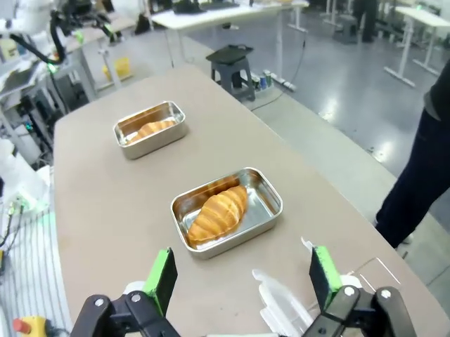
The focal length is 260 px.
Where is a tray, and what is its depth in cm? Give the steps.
Location: (264, 207)
Edge pixels: (213, 180), (241, 242)
Size in the image = √((241 - 213)² + (242 - 180)²) = 68 px
Physical size ≈ 12.9 cm
Depth = focal length · physical size / size in the image = 260 · 12.9 / 68 = 49.3 cm
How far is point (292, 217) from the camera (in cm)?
47.4
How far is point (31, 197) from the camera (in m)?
0.717
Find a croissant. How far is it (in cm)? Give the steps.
Location: (219, 217)
Edge pixels: (189, 228), (246, 203)
Size in the image = √((246 - 189)² + (228 - 203)²) = 62 px
Physical size ≈ 11.7 cm
Depth = focal length · physical size / size in the image = 260 · 11.7 / 62 = 49.1 cm
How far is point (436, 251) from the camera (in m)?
1.102
